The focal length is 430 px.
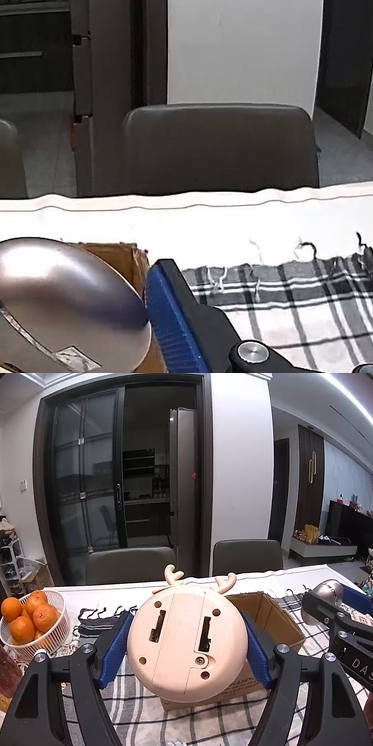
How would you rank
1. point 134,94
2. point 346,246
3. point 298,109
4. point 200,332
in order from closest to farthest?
point 200,332, point 346,246, point 298,109, point 134,94

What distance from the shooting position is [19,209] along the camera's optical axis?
0.605 metres

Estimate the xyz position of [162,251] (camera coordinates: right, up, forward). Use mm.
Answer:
(-29, -83, 554)

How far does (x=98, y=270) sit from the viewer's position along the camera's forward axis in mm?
112

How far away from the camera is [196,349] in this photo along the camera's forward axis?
87 millimetres

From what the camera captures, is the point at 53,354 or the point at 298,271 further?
the point at 298,271

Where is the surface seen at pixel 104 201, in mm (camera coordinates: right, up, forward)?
(-125, -24, 648)

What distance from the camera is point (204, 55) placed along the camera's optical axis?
1428 millimetres

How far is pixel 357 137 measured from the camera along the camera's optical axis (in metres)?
2.992

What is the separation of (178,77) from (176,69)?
2.9 cm

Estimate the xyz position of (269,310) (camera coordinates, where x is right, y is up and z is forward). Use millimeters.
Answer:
(101, -139, 475)

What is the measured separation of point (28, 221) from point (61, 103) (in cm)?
268.1

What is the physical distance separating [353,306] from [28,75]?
3.140 metres

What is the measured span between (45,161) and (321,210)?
6.115ft

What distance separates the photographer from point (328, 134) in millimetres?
3010

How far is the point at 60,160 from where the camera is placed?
2.281m

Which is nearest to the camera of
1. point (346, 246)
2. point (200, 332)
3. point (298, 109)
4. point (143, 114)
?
point (200, 332)

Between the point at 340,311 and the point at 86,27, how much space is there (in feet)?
4.554

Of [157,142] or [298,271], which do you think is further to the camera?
[157,142]

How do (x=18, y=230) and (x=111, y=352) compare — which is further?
(x=18, y=230)

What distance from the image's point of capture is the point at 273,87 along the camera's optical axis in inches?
60.84

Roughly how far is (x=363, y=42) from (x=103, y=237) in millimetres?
2896

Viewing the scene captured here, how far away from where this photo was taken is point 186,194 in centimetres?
68.7
